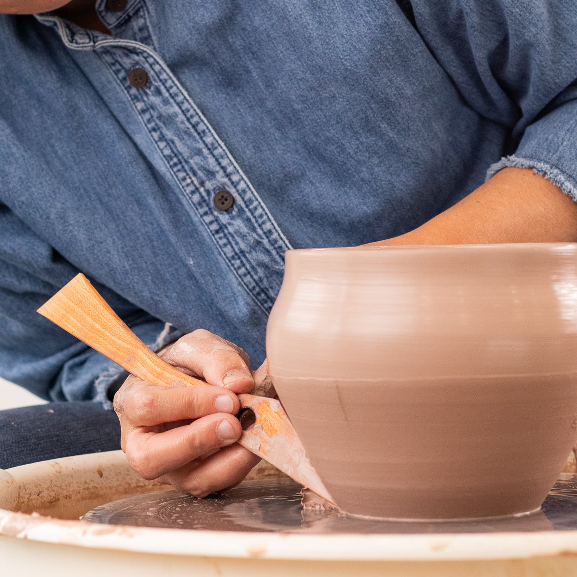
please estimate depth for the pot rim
That's 67.0 cm.

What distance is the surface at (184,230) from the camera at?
It's 109.2 cm away.

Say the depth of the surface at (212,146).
The depth is 103.8 cm.

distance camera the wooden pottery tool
About 83.4 cm from the camera.

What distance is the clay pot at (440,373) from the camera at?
It's about 66.6 cm away.

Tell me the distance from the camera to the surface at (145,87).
Roughly 104.0 cm from the viewpoint.

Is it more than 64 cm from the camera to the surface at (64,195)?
yes

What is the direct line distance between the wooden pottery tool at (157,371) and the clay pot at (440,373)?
Around 23.6 cm, point to point.

